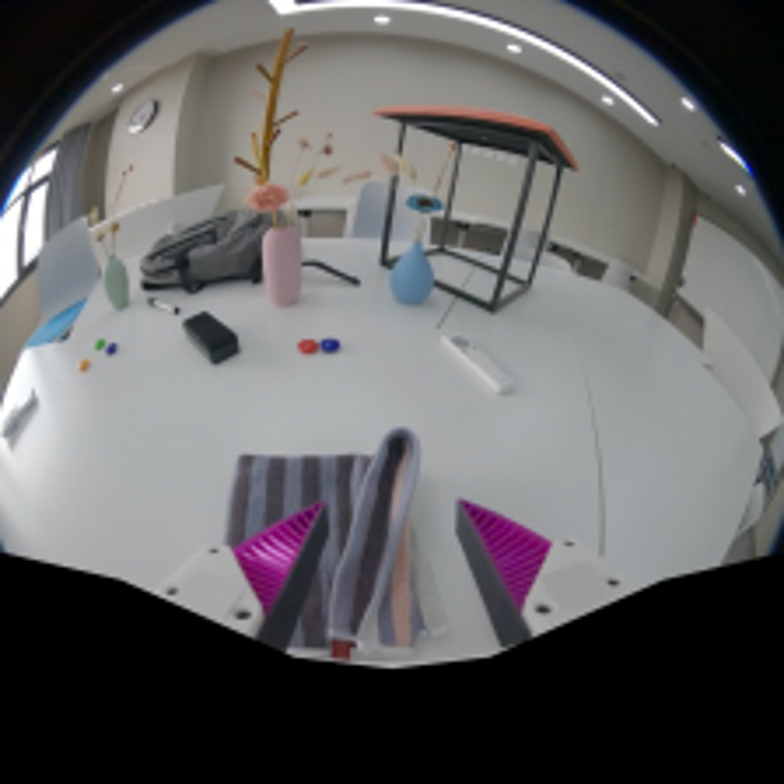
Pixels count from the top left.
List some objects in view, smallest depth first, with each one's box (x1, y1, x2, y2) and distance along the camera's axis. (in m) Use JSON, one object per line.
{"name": "striped cloth", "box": [228, 427, 444, 651], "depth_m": 0.186}
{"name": "pink vase", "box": [262, 228, 301, 308], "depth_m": 0.477}
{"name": "white remote control", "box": [441, 336, 514, 396], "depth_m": 0.490}
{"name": "gray backpack", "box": [140, 210, 273, 294], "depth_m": 0.568}
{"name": "blue vase", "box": [392, 242, 434, 304], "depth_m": 0.569}

